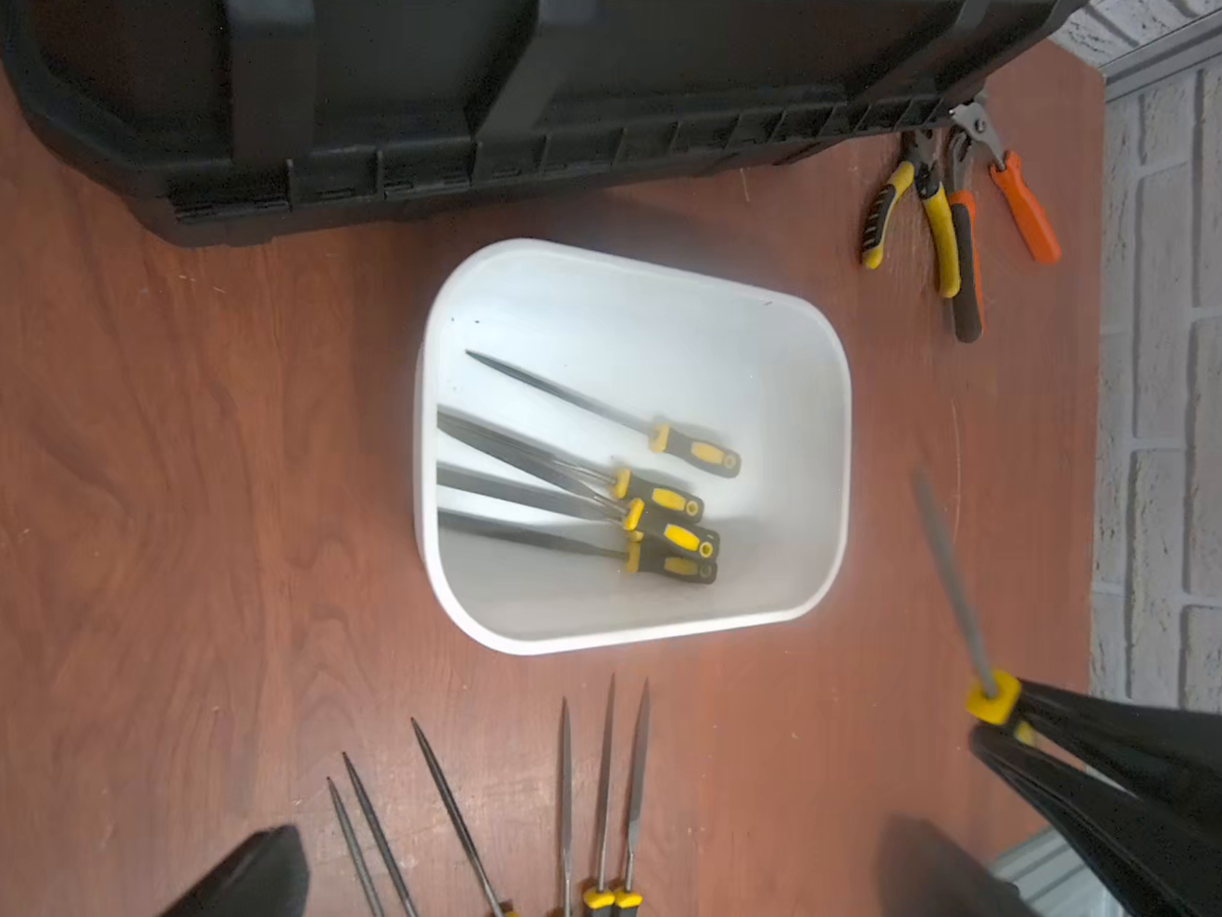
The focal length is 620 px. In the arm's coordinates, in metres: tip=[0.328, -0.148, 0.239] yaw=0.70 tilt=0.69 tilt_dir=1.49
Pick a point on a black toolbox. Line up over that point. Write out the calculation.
Black toolbox: pixel (280, 76)
Spot straight below the gripper: (354, 605)
Error right in the picture ≈ -0.039 m
Error up in the picture ≈ 0.138 m
Picture right, in the arm's axes = (cos(yaw), sin(yaw)) = (cos(0.70), sin(0.70)) = (0.765, 0.644)
Picture up, in the arm's axes = (-sin(yaw), cos(yaw)) = (-0.644, 0.765)
Move = error right × picture right + error up × picture up = -0.039 × (0.765, 0.644) + 0.138 × (-0.644, 0.765) = (-0.119, 0.080) m
Goal = tip + move = (0.328, -0.148) + (-0.119, 0.080) = (0.209, -0.068) m
Distance to move = √((-0.119)² + 0.080²) = 0.143 m
Lined up before moving (within 0.02 m)? 0.143 ≥ 0.02, so no
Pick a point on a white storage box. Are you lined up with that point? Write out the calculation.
White storage box: pixel (712, 354)
Spot straight below the gripper: (354, 605)
Error right in the picture ≈ 0.206 m
Error up in the picture ≈ 0.128 m
Picture right, in the arm's axes = (cos(yaw), sin(yaw)) = (cos(0.70), sin(0.70)) = (0.765, 0.644)
Picture up, in the arm's axes = (-sin(yaw), cos(yaw)) = (-0.644, 0.765)
Move = error right × picture right + error up × picture up = 0.206 × (0.765, 0.644) + 0.128 × (-0.644, 0.765) = (0.075, 0.231) m
Goal = tip + move = (0.328, -0.148) + (0.075, 0.231) = (0.403, 0.083) m
Distance to move = √(0.075² + 0.231²) = 0.243 m
Lined up (within 0.02 m)? 0.243 ≥ 0.02, so no
